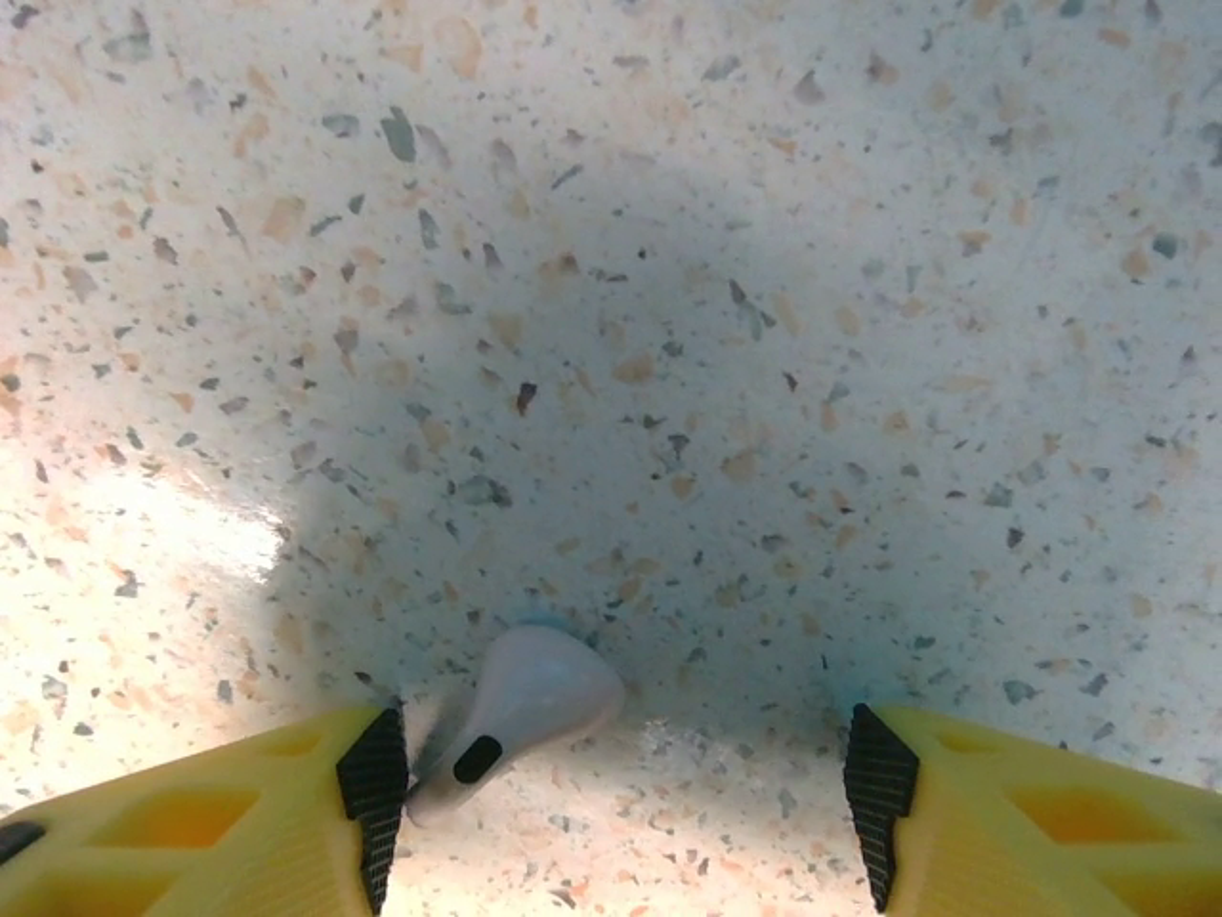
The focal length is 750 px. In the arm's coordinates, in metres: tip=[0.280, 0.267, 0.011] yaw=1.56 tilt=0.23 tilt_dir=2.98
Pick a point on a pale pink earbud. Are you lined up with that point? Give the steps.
Pale pink earbud: pixel (512, 703)
Spot straight below the gripper: (624, 739)
Gap right in the image ≈ -0.012 m
Gap up in the image ≈ 0.012 m
Image right, in the arm's axes = (cos(yaw), sin(yaw)) = (cos(1.56), sin(1.56)) = (0.011, 1.000)
Image up, in the arm's axes = (-sin(yaw), cos(yaw)) = (-1.000, 0.011)
Move = gap right * image right + gap up * image up = -0.012 * (0.011, 1.000) + 0.012 * (-1.000, 0.011) = (-0.012, -0.012) m
Target = tip + move = (0.280, 0.267) + (-0.012, -0.012) = (0.268, 0.255) m
Distance to move = sqrt((-0.012)^2 + (-0.012)^2) = 0.017 m
Lined up (within 0.02 m)? 0.017 < 0.02, so yes
